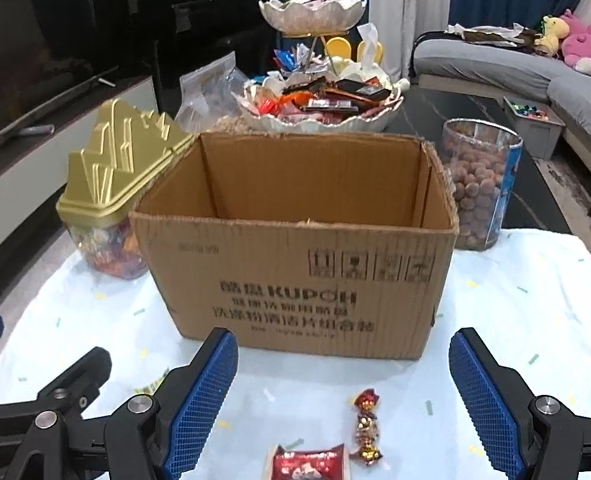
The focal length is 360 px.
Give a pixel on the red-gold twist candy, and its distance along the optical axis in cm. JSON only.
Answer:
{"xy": [367, 425], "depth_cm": 24.1}

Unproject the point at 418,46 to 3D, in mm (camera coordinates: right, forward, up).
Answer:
(657, 1702, 1092)

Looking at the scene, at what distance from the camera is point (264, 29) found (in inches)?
85.91

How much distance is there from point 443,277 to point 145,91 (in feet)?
5.715

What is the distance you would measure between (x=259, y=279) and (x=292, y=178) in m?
0.143

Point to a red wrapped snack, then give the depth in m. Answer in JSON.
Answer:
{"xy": [308, 465], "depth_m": 0.220}

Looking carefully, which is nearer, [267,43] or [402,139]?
[402,139]

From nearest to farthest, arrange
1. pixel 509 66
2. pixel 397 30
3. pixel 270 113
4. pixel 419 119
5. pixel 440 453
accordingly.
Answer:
pixel 440 453, pixel 270 113, pixel 419 119, pixel 509 66, pixel 397 30

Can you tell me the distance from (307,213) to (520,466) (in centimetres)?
34.4

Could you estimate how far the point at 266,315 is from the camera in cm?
28.4

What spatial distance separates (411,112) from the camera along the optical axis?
2.616ft

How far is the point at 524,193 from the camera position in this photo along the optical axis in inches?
19.75

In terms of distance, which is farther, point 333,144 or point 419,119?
point 419,119

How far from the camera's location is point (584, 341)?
27.1 centimetres

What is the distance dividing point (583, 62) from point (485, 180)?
199.5 cm

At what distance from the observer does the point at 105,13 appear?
1.383m

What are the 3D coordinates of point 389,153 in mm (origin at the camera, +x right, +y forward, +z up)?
(88, 325, 83)

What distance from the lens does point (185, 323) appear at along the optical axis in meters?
0.318

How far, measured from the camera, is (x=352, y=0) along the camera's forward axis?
0.517 m
